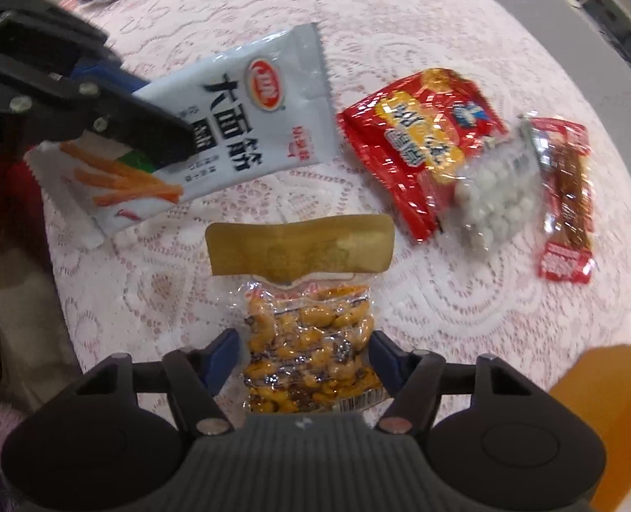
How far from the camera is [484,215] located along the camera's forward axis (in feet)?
0.526

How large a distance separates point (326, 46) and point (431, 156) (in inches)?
4.85

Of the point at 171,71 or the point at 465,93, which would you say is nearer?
the point at 465,93

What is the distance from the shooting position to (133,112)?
3.60 inches

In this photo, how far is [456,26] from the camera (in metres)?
0.210

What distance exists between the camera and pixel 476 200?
16.0 centimetres

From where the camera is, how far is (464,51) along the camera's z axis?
20.0 centimetres

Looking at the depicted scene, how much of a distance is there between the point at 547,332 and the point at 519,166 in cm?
10.8

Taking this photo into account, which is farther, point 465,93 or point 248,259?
point 465,93

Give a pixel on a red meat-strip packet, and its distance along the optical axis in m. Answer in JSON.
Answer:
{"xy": [566, 190], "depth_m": 0.167}

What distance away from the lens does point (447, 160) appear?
0.159 metres

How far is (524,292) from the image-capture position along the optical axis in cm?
15.5

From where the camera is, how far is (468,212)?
0.523ft

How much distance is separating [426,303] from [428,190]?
0.060 metres

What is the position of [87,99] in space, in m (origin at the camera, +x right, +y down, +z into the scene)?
(-0.080, -0.056, 0.078)

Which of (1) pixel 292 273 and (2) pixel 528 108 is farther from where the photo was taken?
(2) pixel 528 108

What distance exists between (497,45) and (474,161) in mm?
176

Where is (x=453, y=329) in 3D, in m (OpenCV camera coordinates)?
(0.071, 0.037, 0.146)
